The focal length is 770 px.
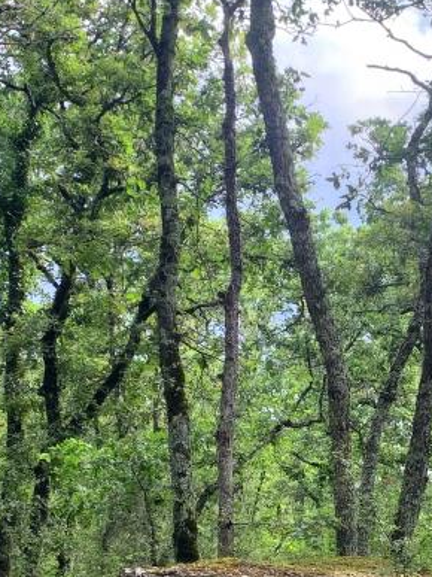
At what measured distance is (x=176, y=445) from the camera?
1170 cm

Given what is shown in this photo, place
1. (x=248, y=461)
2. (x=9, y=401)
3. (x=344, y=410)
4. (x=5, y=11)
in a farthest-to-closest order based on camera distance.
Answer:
(x=248, y=461), (x=9, y=401), (x=5, y=11), (x=344, y=410)

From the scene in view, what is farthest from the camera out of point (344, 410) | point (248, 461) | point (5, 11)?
point (248, 461)

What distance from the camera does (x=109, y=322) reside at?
1819cm

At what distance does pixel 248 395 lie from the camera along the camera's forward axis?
65.8ft

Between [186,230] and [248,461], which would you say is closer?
[186,230]

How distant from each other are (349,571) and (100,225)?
986 cm

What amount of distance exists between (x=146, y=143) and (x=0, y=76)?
11.4 ft

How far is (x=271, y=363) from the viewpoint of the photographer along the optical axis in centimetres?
1963

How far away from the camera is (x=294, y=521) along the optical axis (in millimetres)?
22181

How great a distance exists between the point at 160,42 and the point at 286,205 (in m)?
4.59

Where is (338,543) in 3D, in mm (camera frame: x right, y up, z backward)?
(1730, -3607, -10407)

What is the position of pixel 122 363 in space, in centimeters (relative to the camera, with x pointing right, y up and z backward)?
(-204, -169, -1720)

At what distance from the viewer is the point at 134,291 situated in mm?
18168

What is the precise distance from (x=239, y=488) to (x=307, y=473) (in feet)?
9.53

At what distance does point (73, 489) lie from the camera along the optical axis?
1538 centimetres

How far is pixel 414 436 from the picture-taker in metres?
10.3

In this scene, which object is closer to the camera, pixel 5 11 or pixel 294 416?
pixel 5 11

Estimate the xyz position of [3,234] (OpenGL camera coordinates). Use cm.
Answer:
(-460, 110, -1764)

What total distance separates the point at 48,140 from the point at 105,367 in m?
5.17

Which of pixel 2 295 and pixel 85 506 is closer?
pixel 85 506

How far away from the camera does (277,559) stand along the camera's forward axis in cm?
905

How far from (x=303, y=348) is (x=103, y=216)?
538 cm
